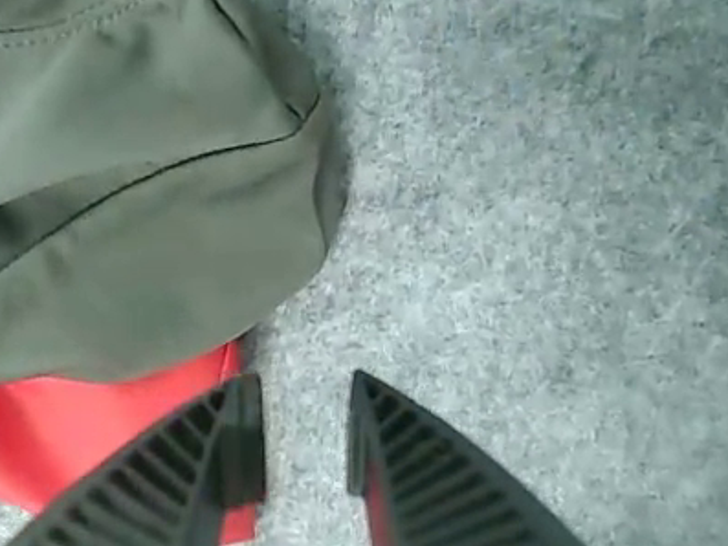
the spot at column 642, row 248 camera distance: 0.235 meters
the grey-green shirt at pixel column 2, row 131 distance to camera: 0.180 meters
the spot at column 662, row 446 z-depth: 0.246 meters
